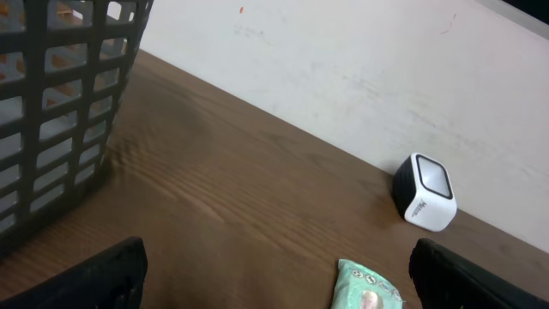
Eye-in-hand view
Query: Need depth of the packet from the camera. Answer in millimetres. Digits only.
Result: 284
Query: From what the wrist cam shows, up or down to be dead-on the packet?
Result: down
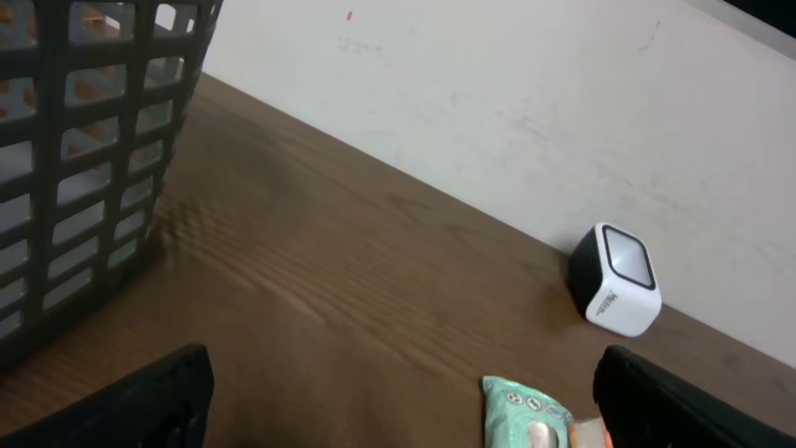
Query: Need depth of the green pouch from the camera. Answer in millimetres. Digits only.
Result: 291
Query: From what the wrist cam shows, up or down to be dead-on the green pouch?
Result: down
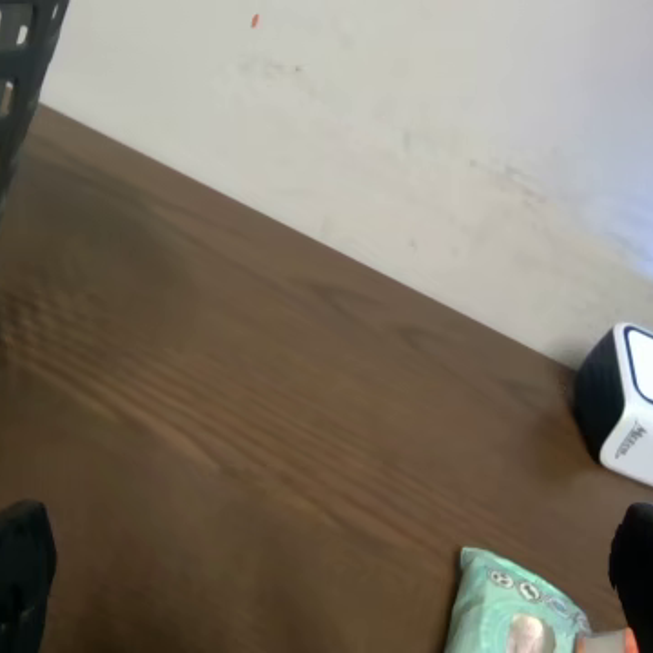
Query: Need depth of the green pouch from the camera. Answer in millimetres. Digits only.
Result: 284
Query: From what the wrist cam shows, up or down to be dead-on the green pouch?
Result: down
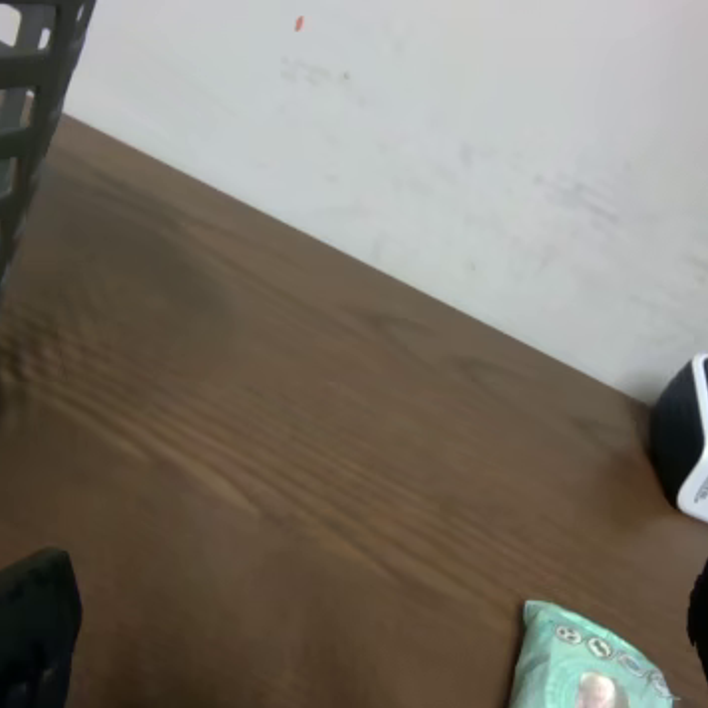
Query: Need depth of the packet from the camera. Answer in millimetres. Digits only.
Result: 285
Query: From what the wrist cam shows, up or down to be dead-on the packet?
Result: down
